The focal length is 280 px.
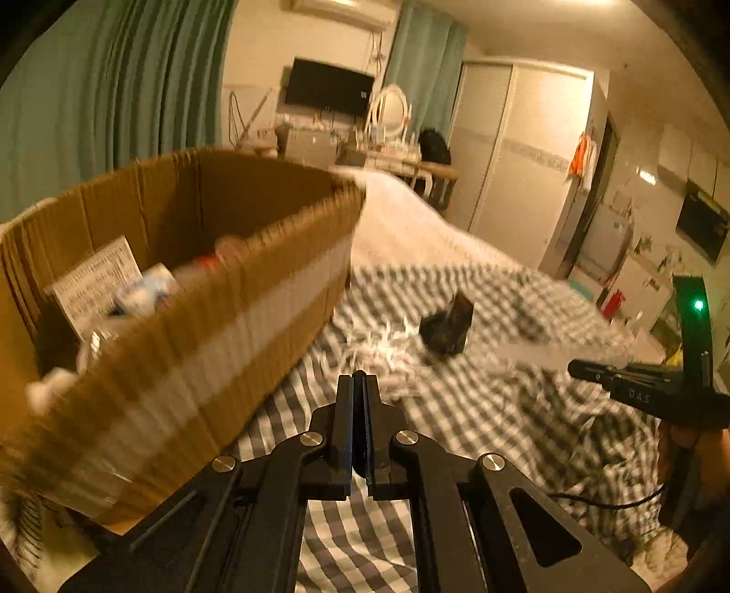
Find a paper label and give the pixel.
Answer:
(98, 283)

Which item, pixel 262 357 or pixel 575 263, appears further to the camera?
pixel 575 263

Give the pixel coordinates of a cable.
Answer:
[613, 507]

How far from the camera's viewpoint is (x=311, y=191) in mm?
237

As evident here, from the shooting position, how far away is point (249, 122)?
171.2 cm

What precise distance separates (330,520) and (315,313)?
15.5 cm

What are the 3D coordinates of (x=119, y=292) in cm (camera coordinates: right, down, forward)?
(-17.8, -1.5, 15.7)

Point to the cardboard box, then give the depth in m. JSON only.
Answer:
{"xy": [192, 292], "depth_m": 0.089}

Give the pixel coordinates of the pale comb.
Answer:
(548, 354)

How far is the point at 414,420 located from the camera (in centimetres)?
22.9

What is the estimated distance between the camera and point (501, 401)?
0.257 metres

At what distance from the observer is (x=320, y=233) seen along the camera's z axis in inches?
6.57

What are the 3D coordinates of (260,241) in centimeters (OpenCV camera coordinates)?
(-4.3, -3.1, 11.9)

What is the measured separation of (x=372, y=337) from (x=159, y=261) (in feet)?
0.896

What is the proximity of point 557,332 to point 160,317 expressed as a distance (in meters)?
0.409

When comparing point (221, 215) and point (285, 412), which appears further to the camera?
point (221, 215)

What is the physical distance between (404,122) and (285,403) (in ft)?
8.824

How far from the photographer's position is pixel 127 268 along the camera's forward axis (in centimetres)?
16.8

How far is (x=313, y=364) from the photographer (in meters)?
0.260

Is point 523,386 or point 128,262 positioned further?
point 523,386

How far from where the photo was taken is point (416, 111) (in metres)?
2.150
